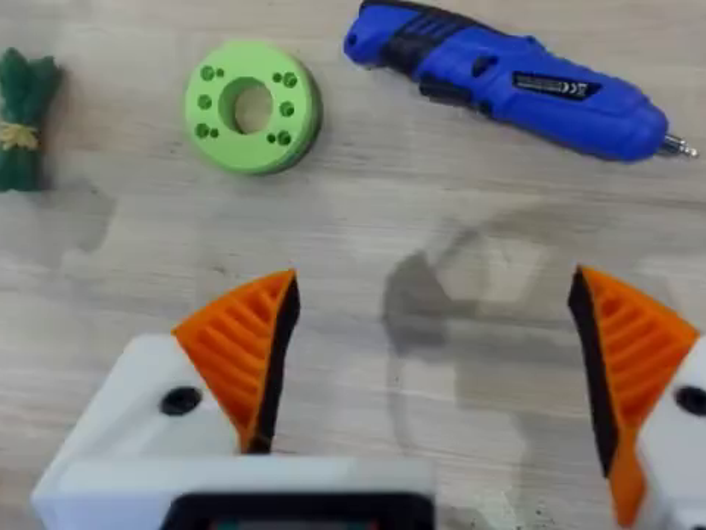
The true width of the lime-green disc at pixel (x=246, y=64) is 9 cm.
The camera depth at the blue screwdriver at pixel (x=481, y=68) is 32 cm.
